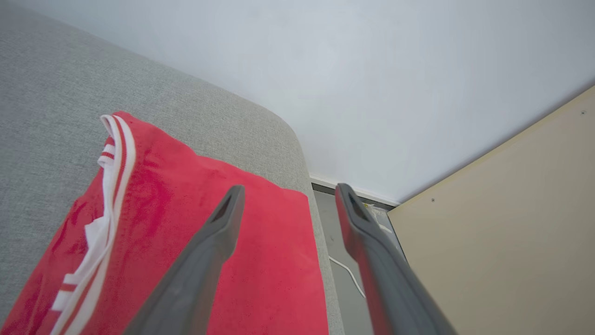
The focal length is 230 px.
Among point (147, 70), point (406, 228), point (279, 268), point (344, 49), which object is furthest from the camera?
point (406, 228)

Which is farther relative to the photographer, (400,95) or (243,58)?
(400,95)

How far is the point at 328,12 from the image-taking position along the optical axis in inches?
16.76

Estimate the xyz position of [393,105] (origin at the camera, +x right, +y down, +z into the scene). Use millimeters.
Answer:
(260, -214, 613)

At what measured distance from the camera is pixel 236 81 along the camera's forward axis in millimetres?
505

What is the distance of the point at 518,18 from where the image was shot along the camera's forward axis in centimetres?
46.1

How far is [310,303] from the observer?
210mm

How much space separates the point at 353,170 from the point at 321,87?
1.183ft

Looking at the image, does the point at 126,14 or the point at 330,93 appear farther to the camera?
the point at 330,93

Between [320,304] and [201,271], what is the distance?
0.182 m

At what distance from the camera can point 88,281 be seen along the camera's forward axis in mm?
114

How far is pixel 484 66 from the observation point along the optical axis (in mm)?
546

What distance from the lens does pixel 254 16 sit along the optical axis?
0.414 m

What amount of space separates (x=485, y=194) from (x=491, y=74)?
41.0 cm

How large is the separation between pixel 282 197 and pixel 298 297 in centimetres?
10.4

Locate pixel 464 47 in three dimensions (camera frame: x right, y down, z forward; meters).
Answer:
(0.384, -0.316, 0.505)

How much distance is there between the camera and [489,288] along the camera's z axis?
63.7 centimetres

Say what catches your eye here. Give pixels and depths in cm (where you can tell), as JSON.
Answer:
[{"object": "thin white cable", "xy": [347, 269]}, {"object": "beige panel", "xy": [511, 232], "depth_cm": 63.9}, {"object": "pale wall", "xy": [372, 69], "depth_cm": 52.7}, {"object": "folded red garment", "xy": [162, 200]}]
